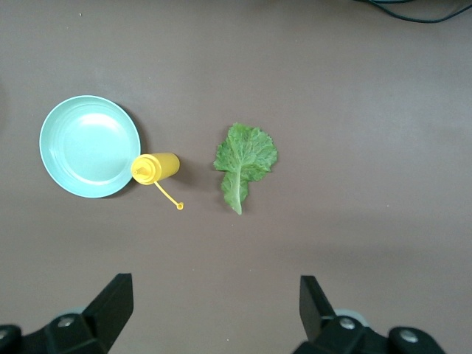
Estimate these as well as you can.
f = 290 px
1. Which way is the leaf at (246, 155) from the hand, and how far along each of the hand's axes?
1. 3.2 cm right, 5.8 cm down, 39.8 cm forward
2. 3.2 cm left, 5.8 cm up, 39.8 cm forward
3. 3.2 cm left, 5.8 cm down, 39.8 cm forward
4. 3.2 cm right, 5.8 cm up, 39.8 cm forward
4
2. To grab the yellow squeeze bottle at (150, 167), do I steer left or right?
1. left
2. right
1
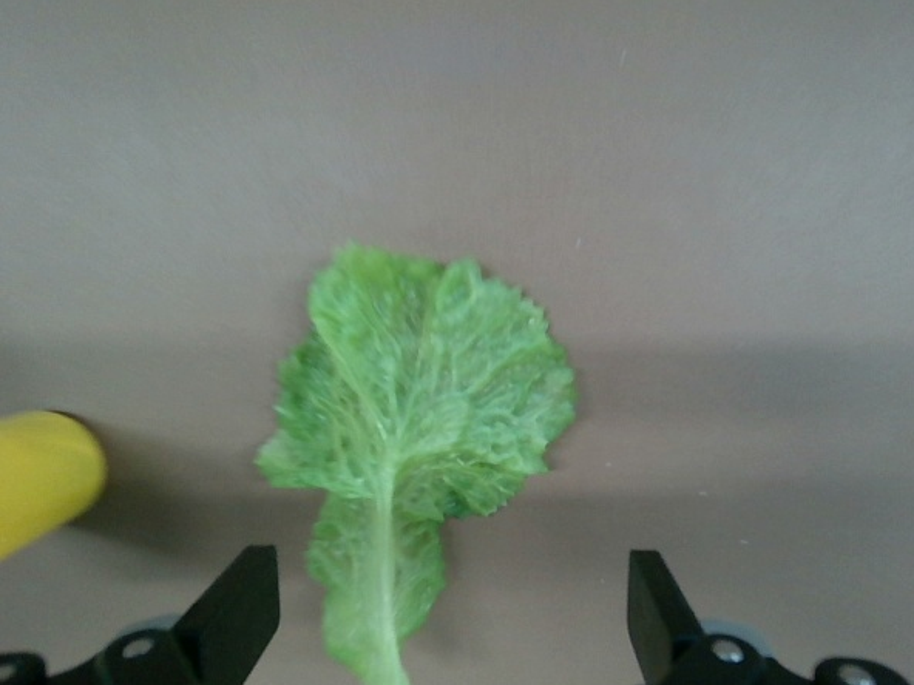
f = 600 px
3. Which way is the lettuce at (426, 383) from the hand, and how far along each of the hand's axes?
1. 1.5 cm left, 3.8 cm up, 6.8 cm forward
2. 1.5 cm left, 3.8 cm down, 6.8 cm forward
1
